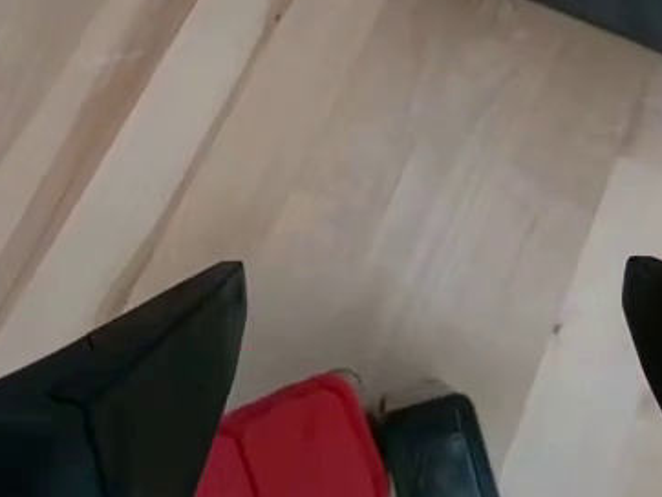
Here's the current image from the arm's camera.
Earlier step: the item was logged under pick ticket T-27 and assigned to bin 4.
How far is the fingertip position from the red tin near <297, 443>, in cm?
It measures 10.5 cm.
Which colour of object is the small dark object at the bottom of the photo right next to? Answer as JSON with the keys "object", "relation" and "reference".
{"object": "small dark object", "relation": "next to", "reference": "red object"}
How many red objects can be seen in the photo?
One
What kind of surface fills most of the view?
A light wooden surface
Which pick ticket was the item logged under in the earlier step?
T-27
